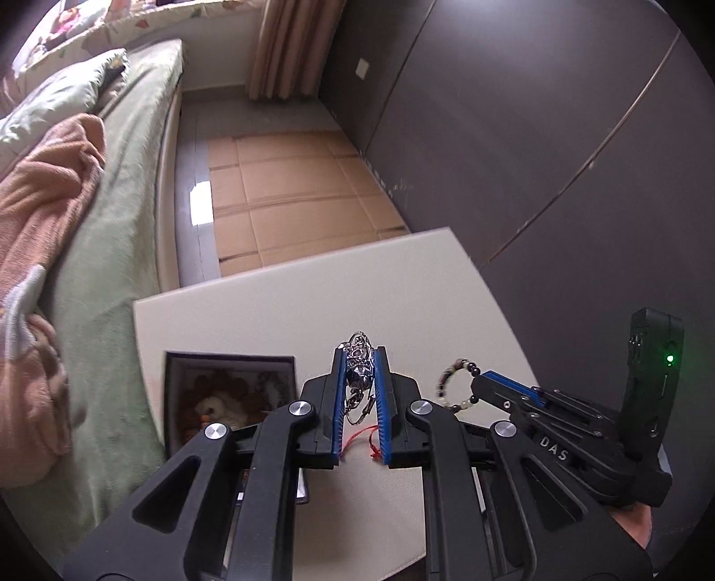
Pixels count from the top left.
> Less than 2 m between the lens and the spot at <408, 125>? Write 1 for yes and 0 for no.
1
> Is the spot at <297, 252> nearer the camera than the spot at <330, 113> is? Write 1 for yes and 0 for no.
1
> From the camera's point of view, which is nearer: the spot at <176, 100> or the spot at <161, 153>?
the spot at <161, 153>
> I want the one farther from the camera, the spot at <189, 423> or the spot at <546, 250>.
the spot at <546, 250>
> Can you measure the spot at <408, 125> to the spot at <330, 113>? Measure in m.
approx. 0.701 m
